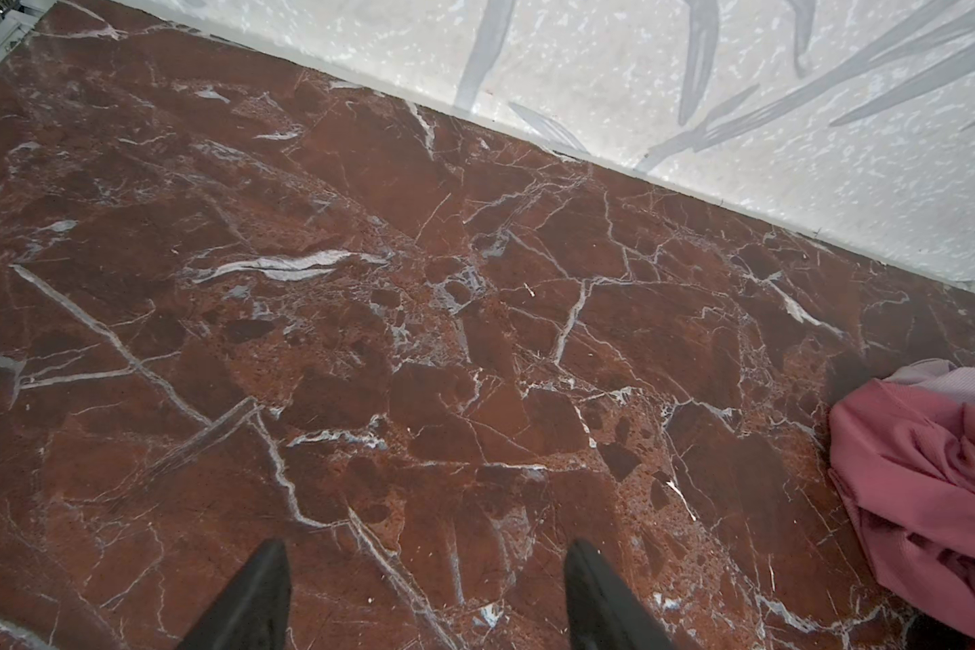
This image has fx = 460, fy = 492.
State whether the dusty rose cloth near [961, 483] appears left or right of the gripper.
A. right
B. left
A.

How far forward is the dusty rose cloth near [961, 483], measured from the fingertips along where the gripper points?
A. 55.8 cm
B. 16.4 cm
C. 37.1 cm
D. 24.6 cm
B.

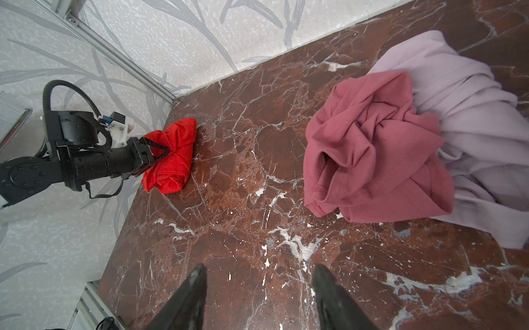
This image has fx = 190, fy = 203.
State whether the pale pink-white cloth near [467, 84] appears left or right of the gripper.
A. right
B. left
A.

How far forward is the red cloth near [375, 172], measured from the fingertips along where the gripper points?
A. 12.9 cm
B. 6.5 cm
A.

